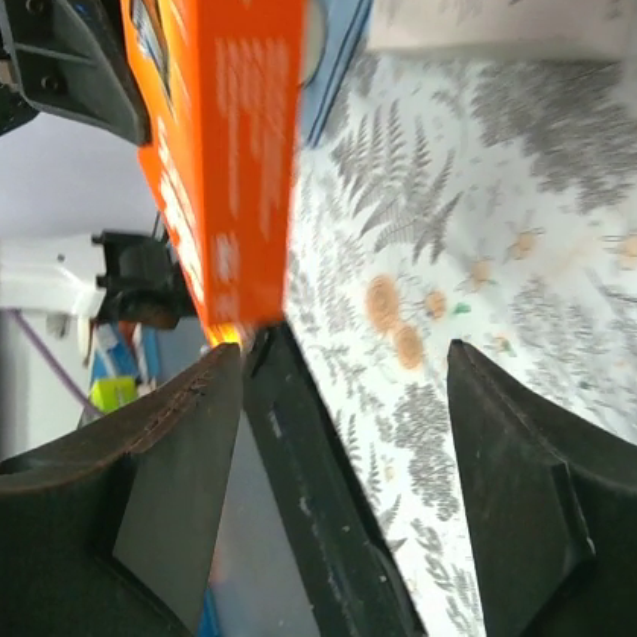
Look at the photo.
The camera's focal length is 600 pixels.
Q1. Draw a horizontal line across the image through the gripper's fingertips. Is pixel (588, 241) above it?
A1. Yes

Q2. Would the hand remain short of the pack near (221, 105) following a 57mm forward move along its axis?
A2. No

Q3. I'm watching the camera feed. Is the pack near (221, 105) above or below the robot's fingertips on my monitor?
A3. Above

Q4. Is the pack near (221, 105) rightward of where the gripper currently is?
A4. No

